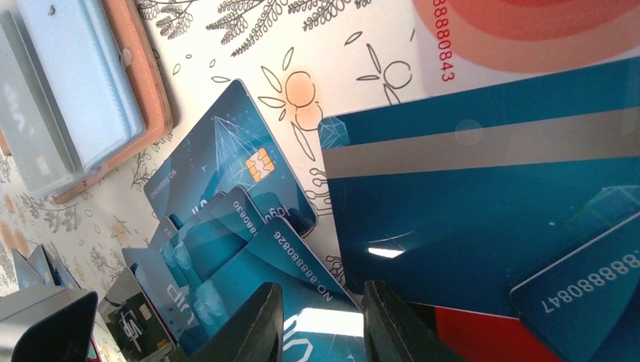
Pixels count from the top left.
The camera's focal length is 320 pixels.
<question>I need the actual distance from pixel (154,344) to pixel (405,62), not the on-screen one.</question>
<answer>20.3cm</answer>
<question>which one is more distant pixel (258,76) or pixel (583,146)</question>
<answer>Pixel (258,76)</answer>
<question>how far is it pixel (253,121) to pixel (269,199)</question>
<answer>2.6cm</answer>
<question>Please tell me the depth of pixel (269,199) as seen from the camera.</question>
<answer>11.0cm</answer>
<question>Pixel (186,172) — depth?</question>
<answer>13.1cm</answer>
<question>Check: pixel (405,62) nearer than 3.7cm to camera? Reply YES or NO.</question>
<answer>NO</answer>
<question>depth of pixel (154,344)</question>
<answer>18.7cm</answer>
